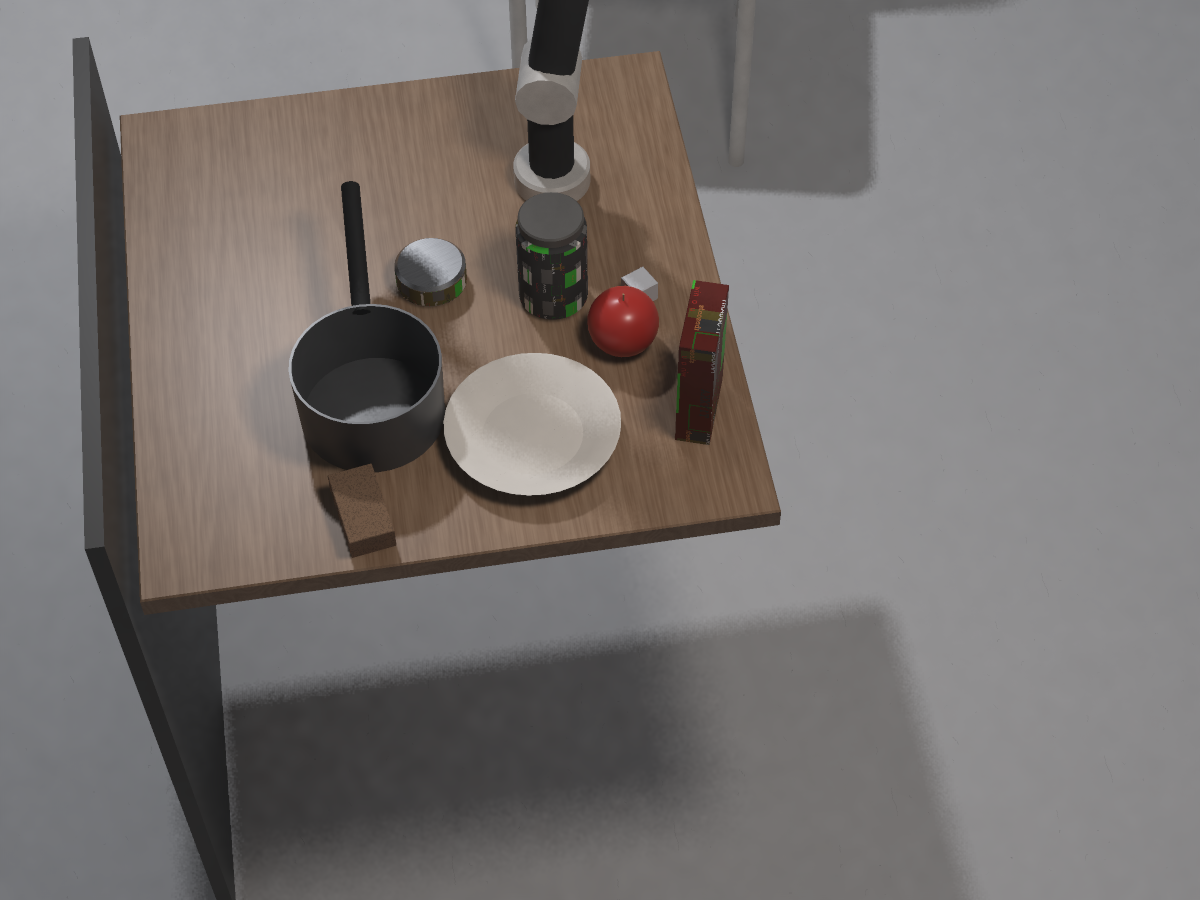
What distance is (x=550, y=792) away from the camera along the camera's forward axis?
2976 millimetres

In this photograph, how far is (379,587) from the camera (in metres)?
3.181

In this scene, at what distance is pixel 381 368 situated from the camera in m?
2.411

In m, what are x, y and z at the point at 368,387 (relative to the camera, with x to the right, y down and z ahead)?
(-0.267, -0.072, 2.395)

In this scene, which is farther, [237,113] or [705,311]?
[237,113]

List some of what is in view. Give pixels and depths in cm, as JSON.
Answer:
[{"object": "can", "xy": [430, 272], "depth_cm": 245.6}, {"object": "box", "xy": [701, 362], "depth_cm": 223.0}]

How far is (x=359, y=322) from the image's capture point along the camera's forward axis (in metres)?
2.368

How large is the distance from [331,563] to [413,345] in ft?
0.931

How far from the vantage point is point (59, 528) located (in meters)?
3.247

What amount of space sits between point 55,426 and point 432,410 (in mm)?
1267

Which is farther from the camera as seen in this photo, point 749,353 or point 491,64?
point 491,64

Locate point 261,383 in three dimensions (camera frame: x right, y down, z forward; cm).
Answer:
(-39.3, -7.7, 240.4)

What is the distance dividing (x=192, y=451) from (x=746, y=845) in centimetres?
104.5

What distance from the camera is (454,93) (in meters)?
2.681

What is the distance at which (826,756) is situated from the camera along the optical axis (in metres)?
3.008

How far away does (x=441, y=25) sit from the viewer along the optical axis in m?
3.914

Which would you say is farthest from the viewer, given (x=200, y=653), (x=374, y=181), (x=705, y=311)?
(x=200, y=653)

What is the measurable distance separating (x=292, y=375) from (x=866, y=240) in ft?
5.071
